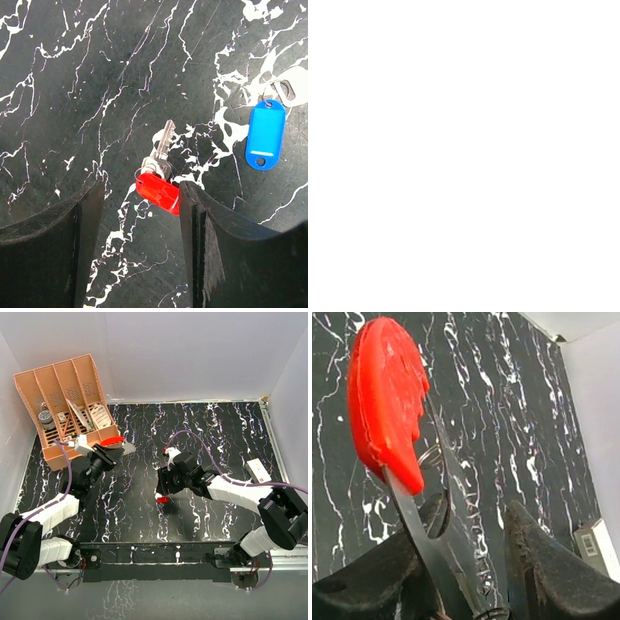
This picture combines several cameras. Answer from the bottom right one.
the spot at pixel (370,440) depth value (cm):
9.7
depth at the spot at pixel (313,395) (cm):
33.6
the spot at pixel (592,363) depth from viewpoint (cm):
87.8
the spot at pixel (425,339) depth estimate (cm):
48.5
the spot at pixel (347,496) distance from lens (cm):
33.5
the spot at pixel (559,468) depth from viewpoint (cm):
68.5
depth of the spot at pixel (330,436) (cm):
33.8
